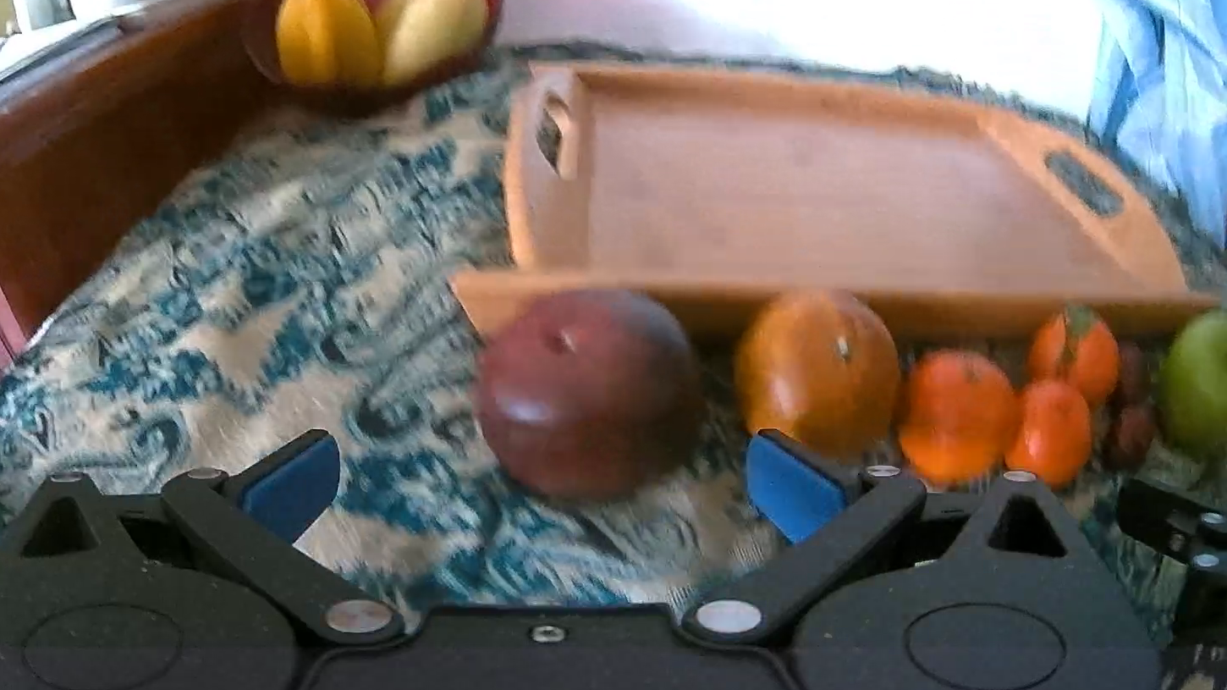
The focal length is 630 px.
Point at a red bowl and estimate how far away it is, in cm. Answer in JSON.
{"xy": [382, 27], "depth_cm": 43.8}
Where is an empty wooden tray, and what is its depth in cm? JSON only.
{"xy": [822, 188], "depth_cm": 30.2}
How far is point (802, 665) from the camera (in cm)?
4.9
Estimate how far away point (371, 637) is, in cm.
5.6
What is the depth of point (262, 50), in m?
0.433
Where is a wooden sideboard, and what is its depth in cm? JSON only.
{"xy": [85, 146], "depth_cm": 33.7}
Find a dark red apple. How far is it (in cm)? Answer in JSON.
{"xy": [589, 393], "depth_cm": 15.8}
